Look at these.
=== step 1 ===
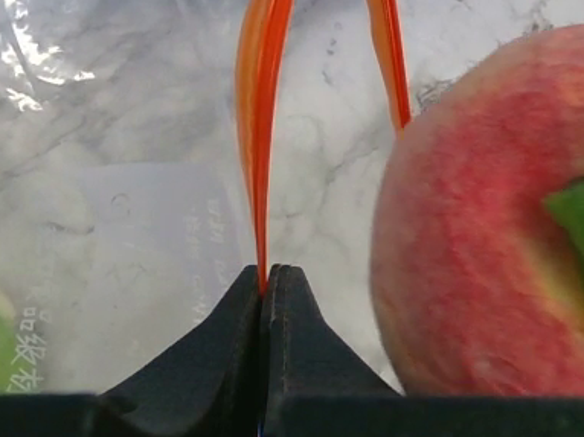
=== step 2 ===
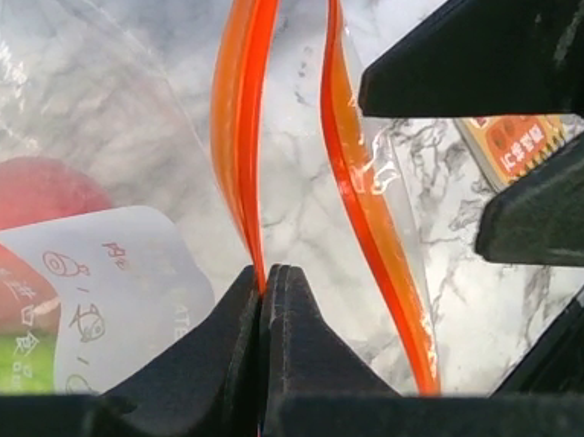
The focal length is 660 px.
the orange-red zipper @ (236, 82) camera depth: 141 mm.
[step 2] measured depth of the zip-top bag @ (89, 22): 354 mm.
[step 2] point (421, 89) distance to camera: 193 mm.
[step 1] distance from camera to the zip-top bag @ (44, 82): 297 mm.
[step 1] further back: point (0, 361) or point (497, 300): Point (0, 361).
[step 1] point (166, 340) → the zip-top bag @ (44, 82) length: 132 mm.
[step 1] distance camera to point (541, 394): 76 mm.
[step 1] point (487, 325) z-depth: 79 mm.
